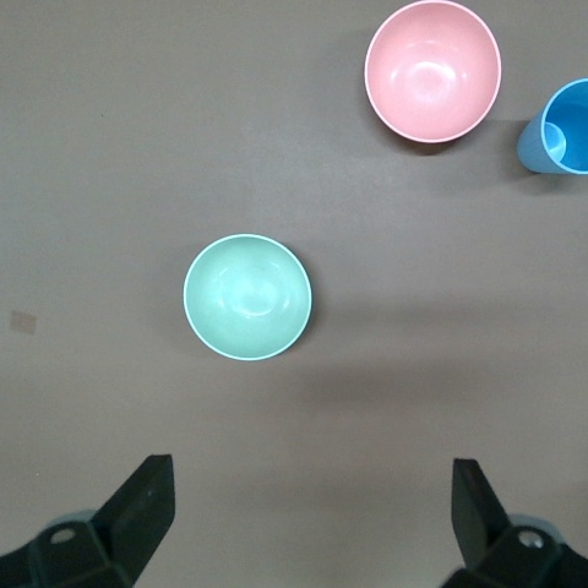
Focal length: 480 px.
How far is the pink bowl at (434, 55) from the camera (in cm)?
48.7
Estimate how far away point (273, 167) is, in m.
0.537
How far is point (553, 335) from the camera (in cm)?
55.9
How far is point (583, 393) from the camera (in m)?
0.568
